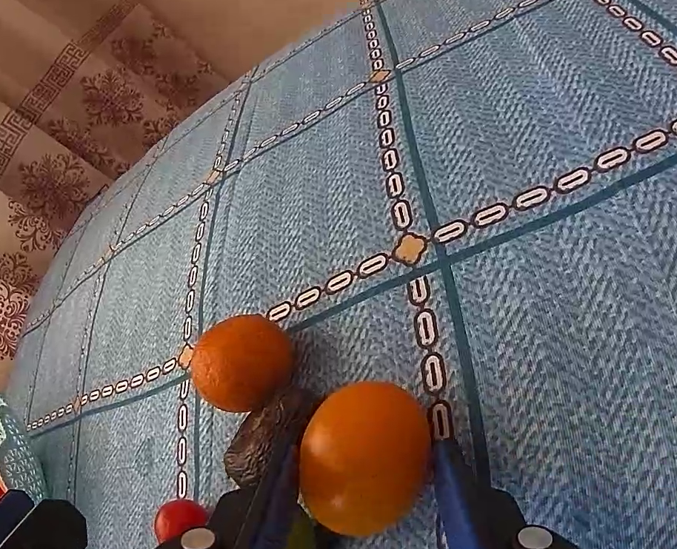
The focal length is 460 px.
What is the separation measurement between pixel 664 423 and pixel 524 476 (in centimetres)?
4.1

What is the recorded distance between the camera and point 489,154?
165mm

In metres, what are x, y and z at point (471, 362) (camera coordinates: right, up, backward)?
(0.040, -0.026, -0.133)

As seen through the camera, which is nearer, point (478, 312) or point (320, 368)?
point (478, 312)

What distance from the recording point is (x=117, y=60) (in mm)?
929

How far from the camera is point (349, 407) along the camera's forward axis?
0.117 m

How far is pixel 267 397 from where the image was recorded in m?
0.156

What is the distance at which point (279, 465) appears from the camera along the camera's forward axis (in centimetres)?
10.5

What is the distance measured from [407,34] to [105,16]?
98.8 cm

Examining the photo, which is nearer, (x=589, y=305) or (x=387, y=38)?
(x=589, y=305)

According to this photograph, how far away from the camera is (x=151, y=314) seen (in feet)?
0.866

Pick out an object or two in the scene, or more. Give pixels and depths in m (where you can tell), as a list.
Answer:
- dark fruit (264, 441)
- cloth (629, 219): 0.118 m

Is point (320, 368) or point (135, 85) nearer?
point (320, 368)

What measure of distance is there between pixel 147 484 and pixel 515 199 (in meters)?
0.213

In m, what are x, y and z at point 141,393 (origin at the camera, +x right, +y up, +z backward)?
(-0.113, -0.064, -0.235)

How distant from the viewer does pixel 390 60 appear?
0.251 m

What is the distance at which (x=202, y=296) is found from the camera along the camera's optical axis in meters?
0.236

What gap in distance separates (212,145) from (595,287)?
0.972 ft
